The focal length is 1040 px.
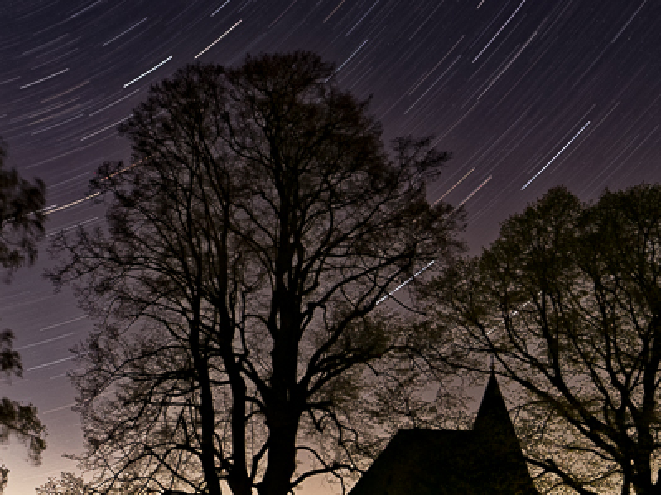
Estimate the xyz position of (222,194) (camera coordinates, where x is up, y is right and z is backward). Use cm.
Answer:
(143, -291, -2775)

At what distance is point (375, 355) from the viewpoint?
27.5m

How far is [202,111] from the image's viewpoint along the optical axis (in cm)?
2788

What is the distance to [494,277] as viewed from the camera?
1196 inches

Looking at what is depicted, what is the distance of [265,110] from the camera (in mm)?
27993

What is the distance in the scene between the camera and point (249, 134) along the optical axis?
28.3m

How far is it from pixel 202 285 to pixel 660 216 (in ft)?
41.8

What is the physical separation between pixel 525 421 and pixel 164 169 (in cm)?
1202

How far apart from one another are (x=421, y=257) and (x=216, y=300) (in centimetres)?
569

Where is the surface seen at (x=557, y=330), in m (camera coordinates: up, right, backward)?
(-2.31, 6.27, -29.55)

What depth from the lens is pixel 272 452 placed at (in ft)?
89.3

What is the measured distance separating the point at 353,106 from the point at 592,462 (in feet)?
38.1

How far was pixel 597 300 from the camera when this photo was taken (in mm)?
29790

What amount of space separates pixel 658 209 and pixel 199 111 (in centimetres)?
1289

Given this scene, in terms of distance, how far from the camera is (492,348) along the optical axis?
3044cm

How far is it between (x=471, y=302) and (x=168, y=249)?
8.95 metres

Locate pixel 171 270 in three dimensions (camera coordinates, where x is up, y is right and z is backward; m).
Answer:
(-0.62, -4.29, -27.60)

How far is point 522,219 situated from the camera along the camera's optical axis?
101ft
